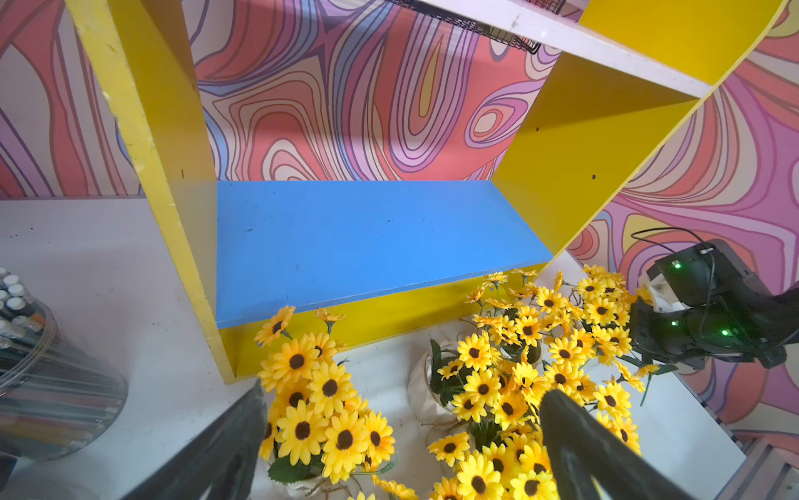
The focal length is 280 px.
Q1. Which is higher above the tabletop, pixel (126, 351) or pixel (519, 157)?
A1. Pixel (519, 157).

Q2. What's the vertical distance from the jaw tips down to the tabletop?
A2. 31.5 cm.

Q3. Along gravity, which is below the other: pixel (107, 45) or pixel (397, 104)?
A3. Pixel (397, 104).

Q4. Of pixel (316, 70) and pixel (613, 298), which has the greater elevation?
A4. Pixel (316, 70).

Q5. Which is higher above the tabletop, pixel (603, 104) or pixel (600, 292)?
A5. Pixel (603, 104).

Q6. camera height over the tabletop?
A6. 41.5 cm.

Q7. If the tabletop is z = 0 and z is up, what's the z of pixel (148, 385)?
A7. 0.0 cm.

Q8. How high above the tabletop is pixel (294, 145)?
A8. 8.5 cm.

